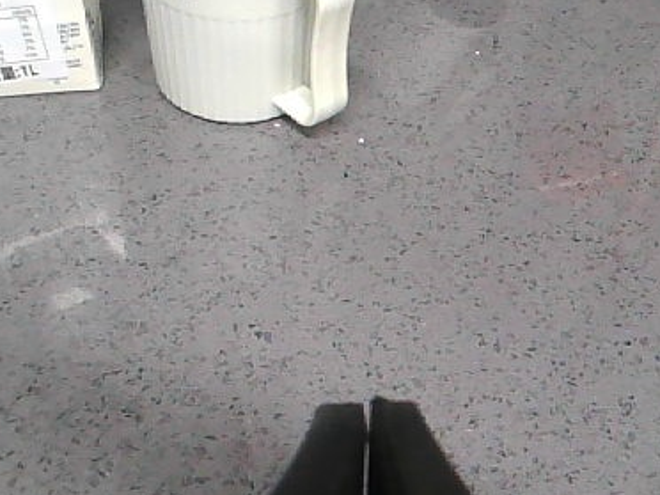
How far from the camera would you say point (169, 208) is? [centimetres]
I'd estimate 35.1 cm.

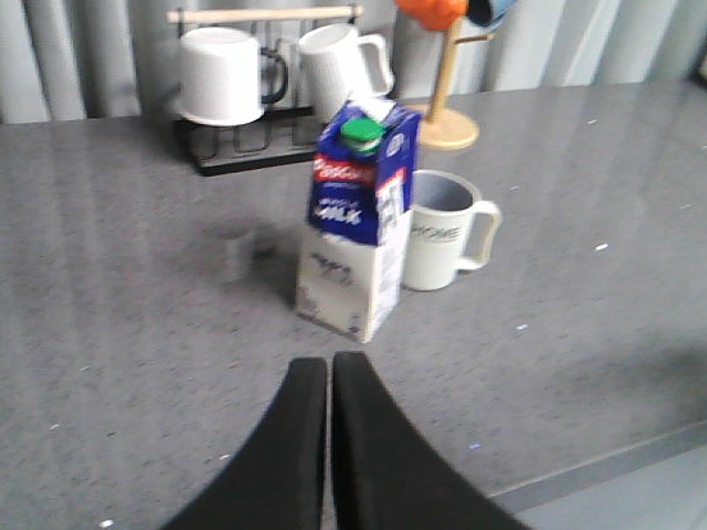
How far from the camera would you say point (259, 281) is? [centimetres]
I'd estimate 60.6 cm.

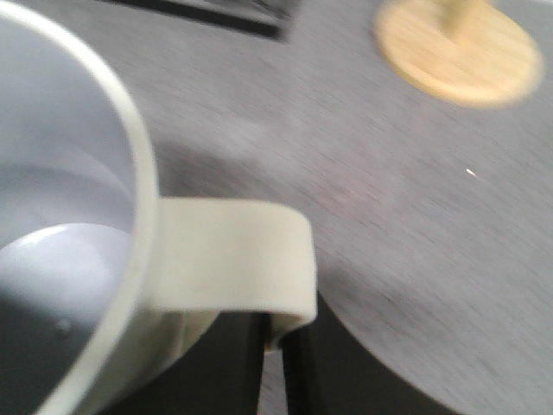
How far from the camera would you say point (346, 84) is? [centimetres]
I'd estimate 34.5 cm.

